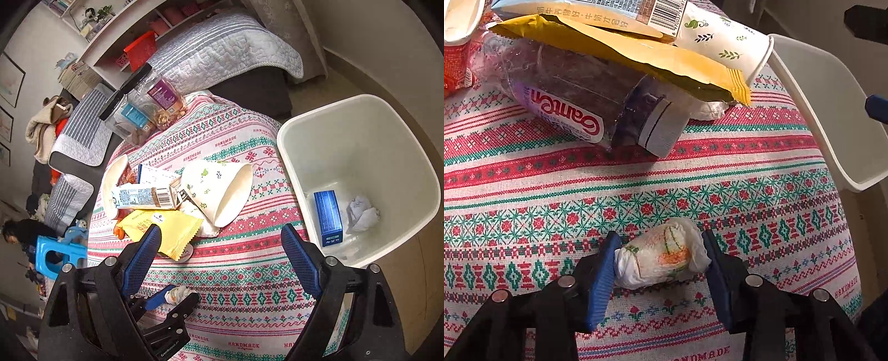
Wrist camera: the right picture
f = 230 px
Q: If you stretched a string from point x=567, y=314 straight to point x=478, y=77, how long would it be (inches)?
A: 8.3
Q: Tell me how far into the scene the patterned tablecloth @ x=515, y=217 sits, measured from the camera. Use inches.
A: 4.6
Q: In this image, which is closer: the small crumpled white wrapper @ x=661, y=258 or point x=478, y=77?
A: small crumpled white wrapper @ x=661, y=258
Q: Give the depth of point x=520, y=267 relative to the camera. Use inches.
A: 4.2
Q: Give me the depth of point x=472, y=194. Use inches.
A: 4.5
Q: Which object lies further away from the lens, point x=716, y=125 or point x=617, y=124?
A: point x=716, y=125
